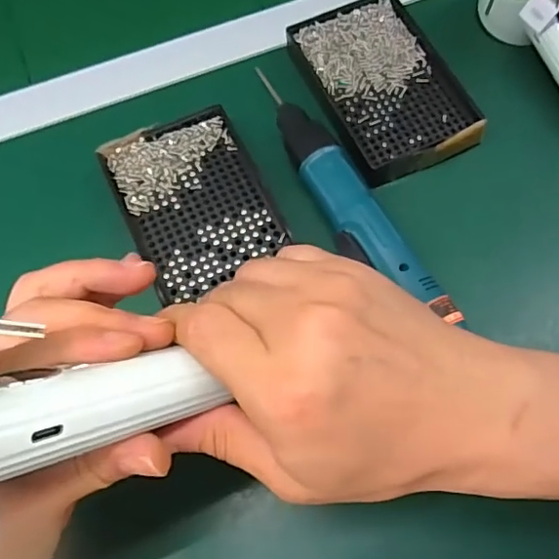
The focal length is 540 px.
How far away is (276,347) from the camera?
0.191 m

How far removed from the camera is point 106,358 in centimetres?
20.0

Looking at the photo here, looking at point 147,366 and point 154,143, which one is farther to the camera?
point 154,143

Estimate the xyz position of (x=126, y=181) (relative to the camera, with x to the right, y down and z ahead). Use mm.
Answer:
(-97, -63, 371)

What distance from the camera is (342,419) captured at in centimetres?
18.5

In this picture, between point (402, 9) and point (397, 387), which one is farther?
point (402, 9)

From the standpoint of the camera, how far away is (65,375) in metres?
0.188

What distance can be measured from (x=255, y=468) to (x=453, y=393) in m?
0.082

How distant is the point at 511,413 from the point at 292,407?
87 mm

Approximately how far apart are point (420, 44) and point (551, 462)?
12.23 inches

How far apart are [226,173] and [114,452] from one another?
217mm

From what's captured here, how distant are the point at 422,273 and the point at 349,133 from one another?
0.400 ft

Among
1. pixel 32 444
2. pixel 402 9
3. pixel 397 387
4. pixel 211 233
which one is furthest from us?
pixel 402 9

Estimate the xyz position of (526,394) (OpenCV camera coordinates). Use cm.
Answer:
(9.7, 4.6, 20.3)

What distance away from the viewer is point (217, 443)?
0.217 m

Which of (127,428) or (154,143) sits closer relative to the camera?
(127,428)

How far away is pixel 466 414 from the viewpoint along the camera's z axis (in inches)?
7.82

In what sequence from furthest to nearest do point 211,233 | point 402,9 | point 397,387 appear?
point 402,9
point 211,233
point 397,387

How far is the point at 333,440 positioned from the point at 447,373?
0.172 feet

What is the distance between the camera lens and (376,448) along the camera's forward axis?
0.191 m

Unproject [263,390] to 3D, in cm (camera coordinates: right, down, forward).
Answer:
(-0.5, 3.8, 18.5)

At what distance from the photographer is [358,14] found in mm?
401

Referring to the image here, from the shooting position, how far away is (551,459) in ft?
0.639
